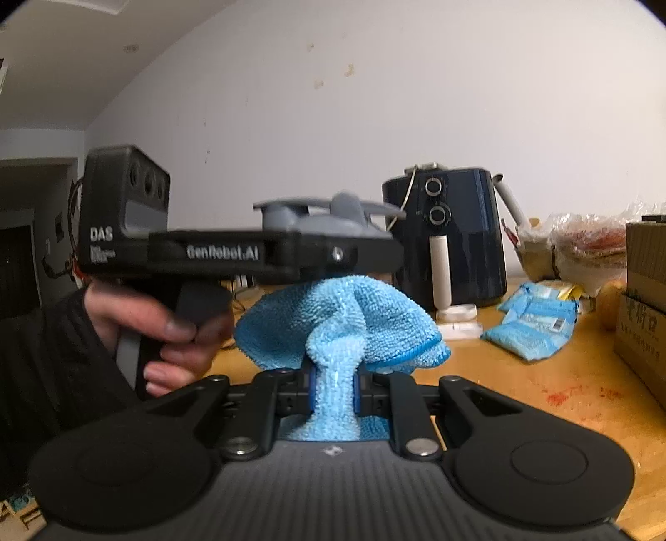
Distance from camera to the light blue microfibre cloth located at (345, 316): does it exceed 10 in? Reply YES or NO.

NO

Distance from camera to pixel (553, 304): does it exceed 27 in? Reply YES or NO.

NO

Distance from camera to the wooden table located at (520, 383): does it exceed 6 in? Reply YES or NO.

YES

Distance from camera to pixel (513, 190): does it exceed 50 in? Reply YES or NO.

NO

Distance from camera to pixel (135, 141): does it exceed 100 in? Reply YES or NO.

NO

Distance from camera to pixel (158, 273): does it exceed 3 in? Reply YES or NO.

YES

